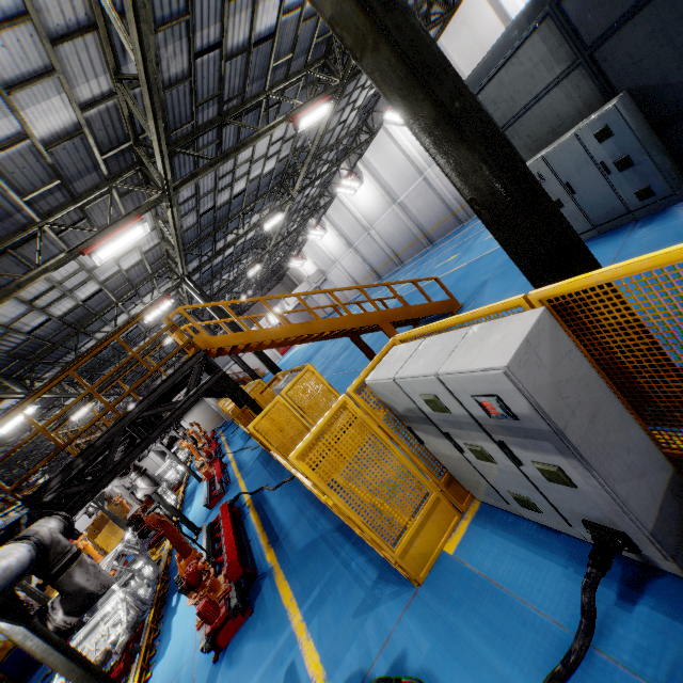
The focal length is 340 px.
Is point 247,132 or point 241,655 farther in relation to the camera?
point 247,132

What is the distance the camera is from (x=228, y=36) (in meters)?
8.20

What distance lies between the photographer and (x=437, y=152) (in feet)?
10.5

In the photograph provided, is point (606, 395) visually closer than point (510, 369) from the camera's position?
No

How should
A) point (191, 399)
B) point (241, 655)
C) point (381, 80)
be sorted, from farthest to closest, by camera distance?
1. point (191, 399)
2. point (241, 655)
3. point (381, 80)

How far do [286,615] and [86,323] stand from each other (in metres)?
14.6

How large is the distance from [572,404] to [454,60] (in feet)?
65.2

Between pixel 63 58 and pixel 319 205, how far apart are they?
2346 centimetres

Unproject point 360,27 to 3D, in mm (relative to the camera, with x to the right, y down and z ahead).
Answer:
(157, -2646, 2875)

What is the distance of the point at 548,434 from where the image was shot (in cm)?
233

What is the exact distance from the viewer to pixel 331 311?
45906 millimetres

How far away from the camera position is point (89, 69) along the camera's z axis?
635cm

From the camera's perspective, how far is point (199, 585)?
616 cm

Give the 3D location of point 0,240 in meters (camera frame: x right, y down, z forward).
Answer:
(-7.91, -2.34, 7.92)

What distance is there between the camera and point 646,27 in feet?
18.3

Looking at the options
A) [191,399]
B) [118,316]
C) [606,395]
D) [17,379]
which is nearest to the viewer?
[606,395]

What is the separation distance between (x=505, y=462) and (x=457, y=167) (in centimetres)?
274

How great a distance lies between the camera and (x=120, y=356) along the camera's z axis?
851 inches

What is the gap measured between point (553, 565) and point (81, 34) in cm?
994

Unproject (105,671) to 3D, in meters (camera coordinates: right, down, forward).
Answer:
(-3.16, 4.42, 4.57)

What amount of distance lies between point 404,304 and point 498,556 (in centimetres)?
708

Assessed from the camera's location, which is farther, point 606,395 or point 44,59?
point 44,59

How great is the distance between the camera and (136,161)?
9203 mm
